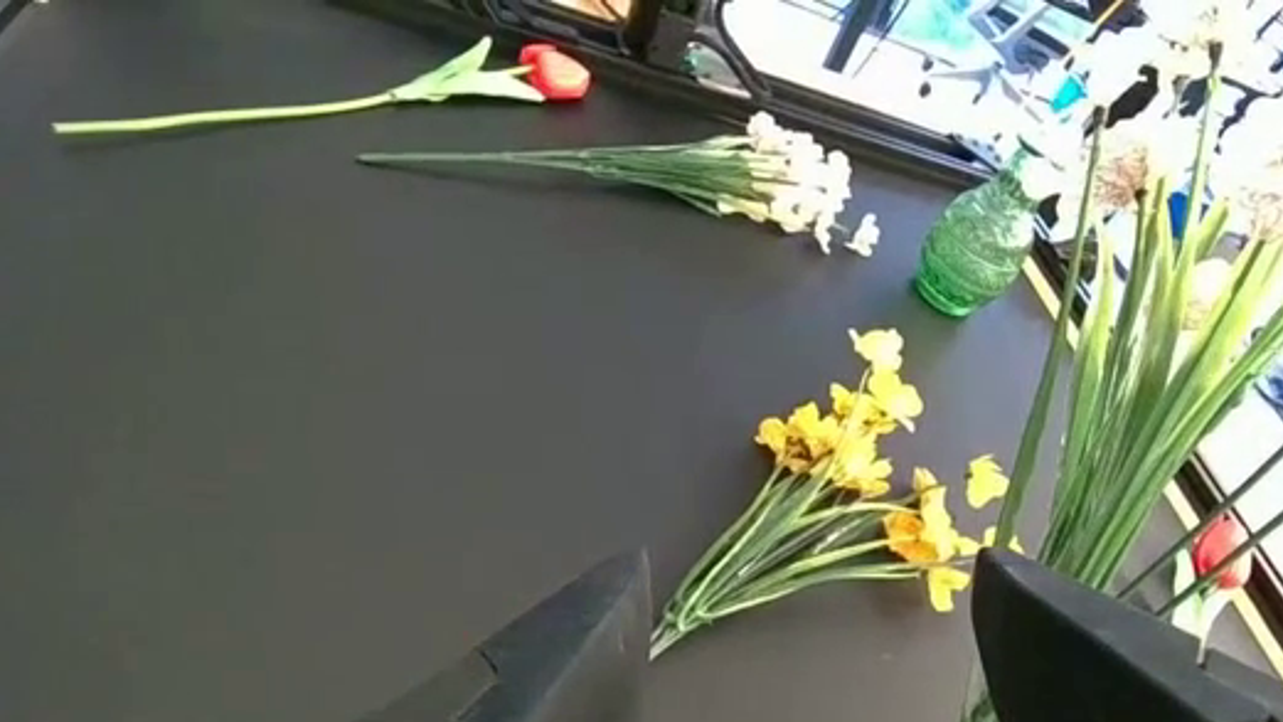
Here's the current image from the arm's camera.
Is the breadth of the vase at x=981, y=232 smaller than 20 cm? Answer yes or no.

Yes.

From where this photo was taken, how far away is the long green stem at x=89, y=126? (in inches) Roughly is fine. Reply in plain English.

The long green stem at x=89, y=126 appears at a camera distance of 15 in.

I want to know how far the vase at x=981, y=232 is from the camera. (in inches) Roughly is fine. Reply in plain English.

The vase at x=981, y=232 sits 23 in from the camera.

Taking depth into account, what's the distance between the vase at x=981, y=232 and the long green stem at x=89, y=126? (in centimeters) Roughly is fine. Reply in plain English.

As the crow flies, the vase at x=981, y=232 to the long green stem at x=89, y=126 is 53 cm.

